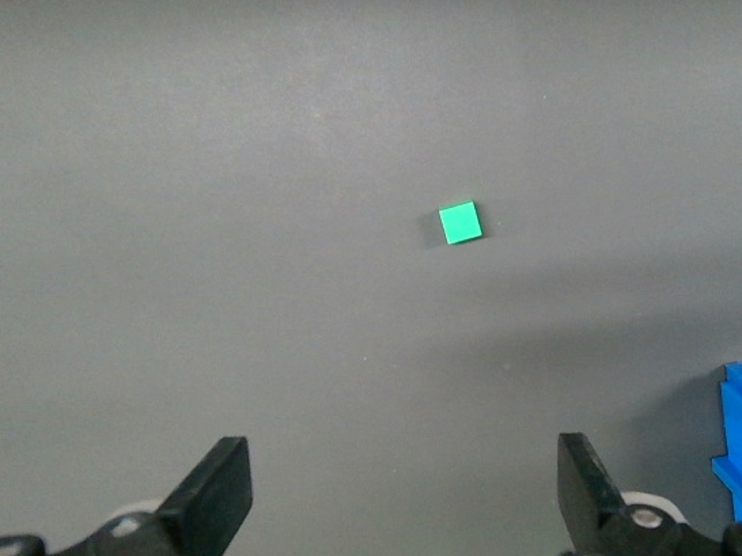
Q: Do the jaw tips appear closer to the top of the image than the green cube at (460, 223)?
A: No.
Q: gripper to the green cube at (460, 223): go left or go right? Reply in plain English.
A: Relative to the gripper, the green cube at (460, 223) is on the right.
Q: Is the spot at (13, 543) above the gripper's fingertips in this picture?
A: No.
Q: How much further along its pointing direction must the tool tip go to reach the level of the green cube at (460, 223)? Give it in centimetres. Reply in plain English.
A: Depth-wise, along the approach, the green cube at (460, 223) lies in front of the fingers by 39.7 cm.
